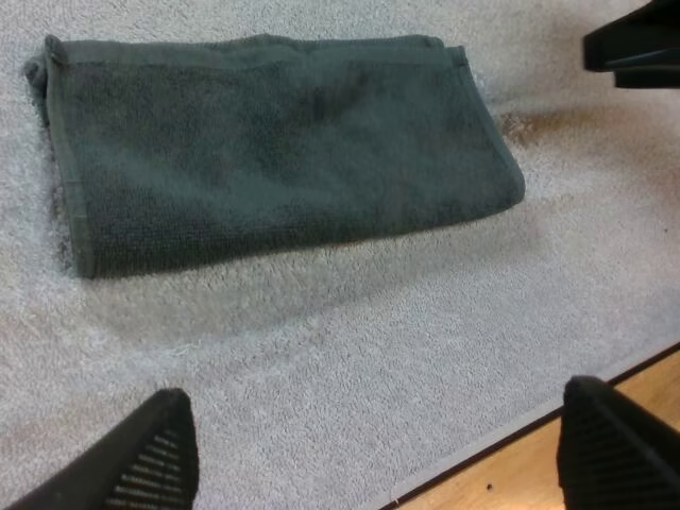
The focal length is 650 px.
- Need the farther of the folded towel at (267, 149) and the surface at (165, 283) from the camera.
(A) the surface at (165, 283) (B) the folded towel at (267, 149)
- B
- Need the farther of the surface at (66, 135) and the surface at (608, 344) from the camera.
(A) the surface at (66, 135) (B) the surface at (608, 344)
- B
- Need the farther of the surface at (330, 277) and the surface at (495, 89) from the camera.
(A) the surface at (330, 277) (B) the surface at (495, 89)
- B
